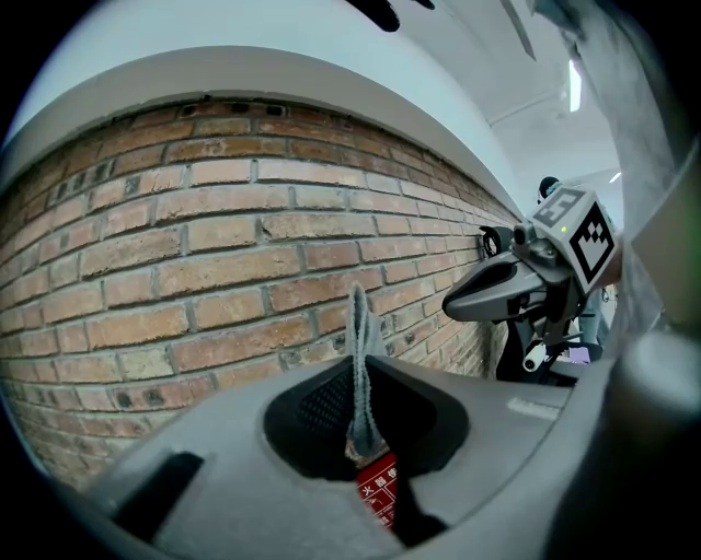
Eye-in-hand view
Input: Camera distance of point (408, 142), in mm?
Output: ~474mm.
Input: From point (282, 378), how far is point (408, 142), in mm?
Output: ~703mm.
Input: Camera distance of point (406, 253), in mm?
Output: ~418mm.
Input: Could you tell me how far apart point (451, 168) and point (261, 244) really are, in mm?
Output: ~868mm.
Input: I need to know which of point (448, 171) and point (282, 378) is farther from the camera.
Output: Point (448, 171).
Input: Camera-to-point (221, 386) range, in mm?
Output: ~195mm.
